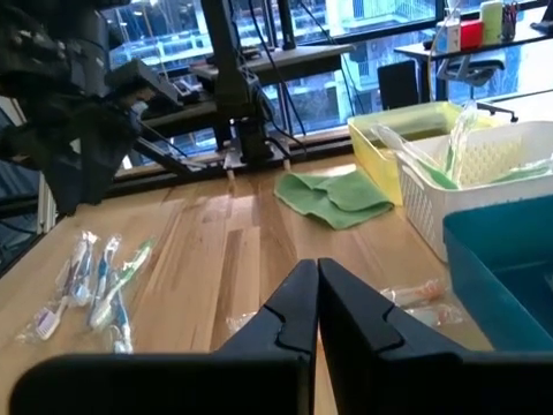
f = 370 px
(1) Judge whether the surface at x=197, y=80 lies more than 90 cm away from the camera.
Solution: yes
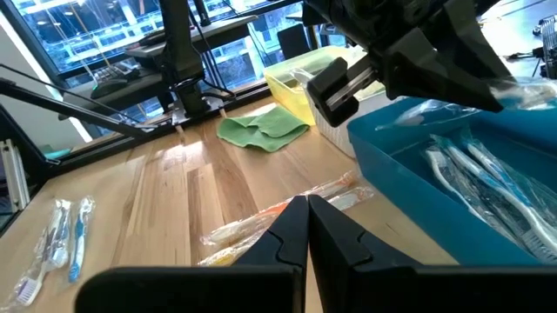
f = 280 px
(2) Judge whether the surface at x=105, y=235 lies more than 60 cm away from the camera.
Solution: no
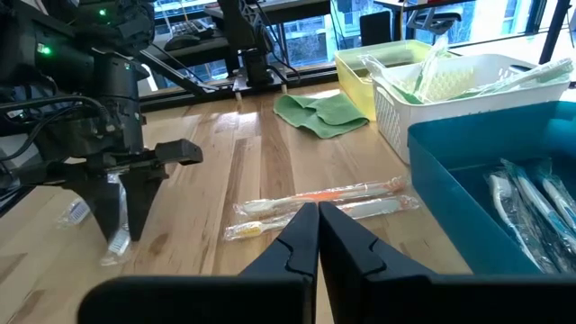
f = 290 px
(3) Judge whether the surface at x=252, y=169 lies more than 20 cm away from the camera.
Solution: yes
